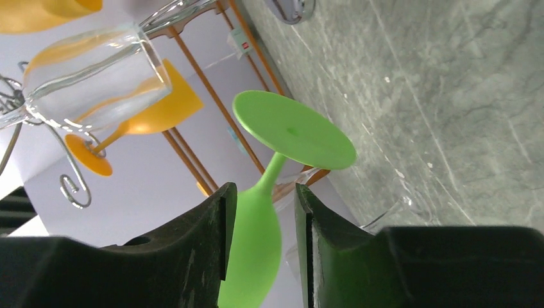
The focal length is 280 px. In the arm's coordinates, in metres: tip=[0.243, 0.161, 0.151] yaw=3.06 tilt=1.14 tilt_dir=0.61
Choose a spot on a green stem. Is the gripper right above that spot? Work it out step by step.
Green stem: pixel (265, 184)
Spot straight below the gripper: (329, 149)
Gap right in the image ≈ -0.001 m
Gap up in the image ≈ -0.025 m
Image right, in the arm's axes = (cos(yaw), sin(yaw)) = (cos(3.06), sin(3.06)) = (-0.997, 0.082)
Image up, in the arm's axes = (-sin(yaw), cos(yaw)) = (-0.082, -0.997)
Move = gap right × image right + gap up × image up = -0.001 × (-0.997, 0.082) + (-0.025) × (-0.082, -0.997) = (0.003, 0.025) m
New position = tip + move = (0.243, 0.161) + (0.003, 0.025) = (0.246, 0.186) m
Length of the move = √(0.003² + 0.025²) = 0.025 m
Lined up (within 0.02 m)? 0.025 ≥ 0.02, so no
